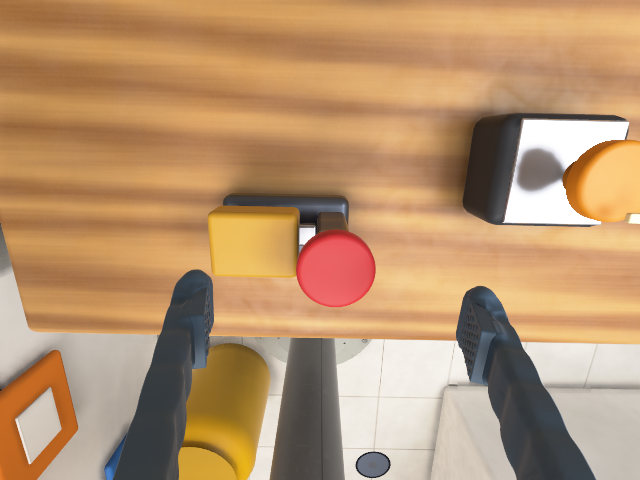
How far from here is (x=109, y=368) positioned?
1.071 metres

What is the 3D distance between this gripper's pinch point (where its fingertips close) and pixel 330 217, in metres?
0.123

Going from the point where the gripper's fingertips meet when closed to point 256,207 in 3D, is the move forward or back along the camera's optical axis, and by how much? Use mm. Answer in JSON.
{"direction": "forward", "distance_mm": 100}

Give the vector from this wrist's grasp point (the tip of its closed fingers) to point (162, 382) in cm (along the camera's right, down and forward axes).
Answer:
(-5.5, 0.8, -7.6)

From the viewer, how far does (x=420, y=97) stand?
30.4 centimetres

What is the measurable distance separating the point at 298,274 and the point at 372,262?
0.157ft

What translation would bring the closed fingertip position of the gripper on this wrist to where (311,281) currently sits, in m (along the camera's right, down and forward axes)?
(-0.014, -0.007, 0.042)

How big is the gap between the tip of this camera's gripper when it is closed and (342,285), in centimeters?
4.3

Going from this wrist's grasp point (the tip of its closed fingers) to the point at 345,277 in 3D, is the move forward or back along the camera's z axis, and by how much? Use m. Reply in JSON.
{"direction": "forward", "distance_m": 0.041}

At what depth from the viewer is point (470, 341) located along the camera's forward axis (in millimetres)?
148

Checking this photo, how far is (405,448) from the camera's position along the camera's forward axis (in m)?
1.577

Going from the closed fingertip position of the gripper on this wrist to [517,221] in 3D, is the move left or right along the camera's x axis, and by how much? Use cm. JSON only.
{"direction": "right", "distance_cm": 15.0}

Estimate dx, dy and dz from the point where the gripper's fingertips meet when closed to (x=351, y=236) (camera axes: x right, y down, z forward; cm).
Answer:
(1.1, -3.6, 3.6)

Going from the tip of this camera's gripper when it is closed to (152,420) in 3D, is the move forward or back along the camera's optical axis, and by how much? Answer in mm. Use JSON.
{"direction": "back", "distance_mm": 89}

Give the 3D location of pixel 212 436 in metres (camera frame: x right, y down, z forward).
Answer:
(-0.324, 0.592, 1.003)

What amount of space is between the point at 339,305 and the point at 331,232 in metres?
0.049

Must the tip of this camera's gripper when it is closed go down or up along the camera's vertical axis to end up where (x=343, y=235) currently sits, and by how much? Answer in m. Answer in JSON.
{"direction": "up", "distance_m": 0.037}

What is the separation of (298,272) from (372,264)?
4.8 cm

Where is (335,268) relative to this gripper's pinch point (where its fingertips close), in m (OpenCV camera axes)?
(0.001, -0.016, 0.039)

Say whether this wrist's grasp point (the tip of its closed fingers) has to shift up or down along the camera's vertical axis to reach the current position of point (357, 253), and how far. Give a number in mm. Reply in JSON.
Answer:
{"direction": "up", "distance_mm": 25}
